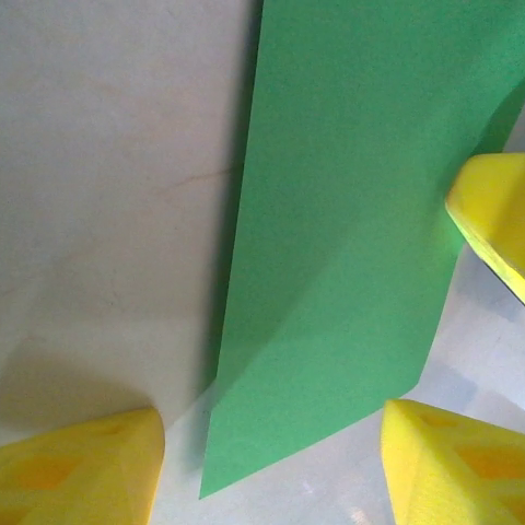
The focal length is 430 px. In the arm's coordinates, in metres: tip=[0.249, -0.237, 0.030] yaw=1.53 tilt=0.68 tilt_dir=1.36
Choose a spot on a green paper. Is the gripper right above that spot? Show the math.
Green paper: at (378, 93)
Spot straight below the gripper: (235, 387)
Gap right in the picture ≈ 0.039 m
Gap up in the picture ≈ 0.062 m
Picture right, in the arm's axes = (cos(yaw), sin(yaw)) = (cos(1.53), sin(1.53)) = (0.041, 0.999)
Picture up, in the arm's axes = (-sin(yaw), cos(yaw)) = (-0.999, 0.041)
Move = gap right · picture right + gap up · picture up = 0.039 · (0.041, 0.999) + 0.062 · (-0.999, 0.041) = (-0.060, 0.042) m
New position = tip + move = (0.249, -0.237) + (-0.060, 0.042) = (0.189, -0.195) m
Length of the move = √((-0.060)² + 0.042²) = 0.073 m
Lined up (within 0.02 m)? 0.073 ≥ 0.02, so no
